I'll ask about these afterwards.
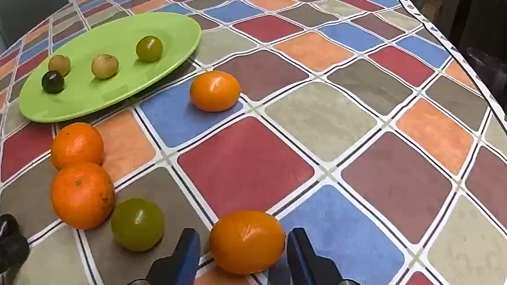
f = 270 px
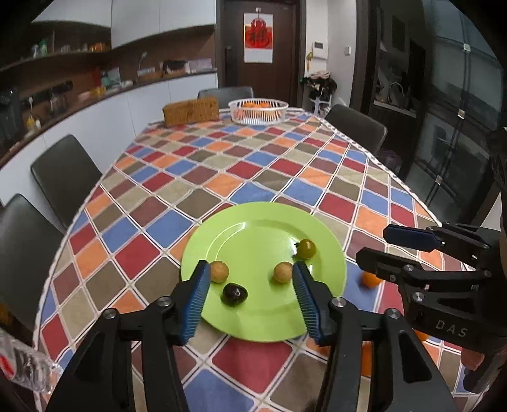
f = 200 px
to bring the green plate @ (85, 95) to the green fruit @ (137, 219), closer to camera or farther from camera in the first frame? closer
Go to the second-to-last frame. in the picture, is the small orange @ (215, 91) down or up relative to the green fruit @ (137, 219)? up
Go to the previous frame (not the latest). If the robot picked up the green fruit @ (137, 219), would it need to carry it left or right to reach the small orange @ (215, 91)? right
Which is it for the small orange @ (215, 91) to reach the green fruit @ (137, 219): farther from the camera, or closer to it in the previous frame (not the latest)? closer
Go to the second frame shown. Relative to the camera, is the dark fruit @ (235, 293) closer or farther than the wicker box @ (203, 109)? closer
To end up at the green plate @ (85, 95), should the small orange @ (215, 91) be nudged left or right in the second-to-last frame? left
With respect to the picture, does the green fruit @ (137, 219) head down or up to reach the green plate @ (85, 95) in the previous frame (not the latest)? up
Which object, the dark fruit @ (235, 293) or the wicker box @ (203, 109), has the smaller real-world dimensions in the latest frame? the dark fruit
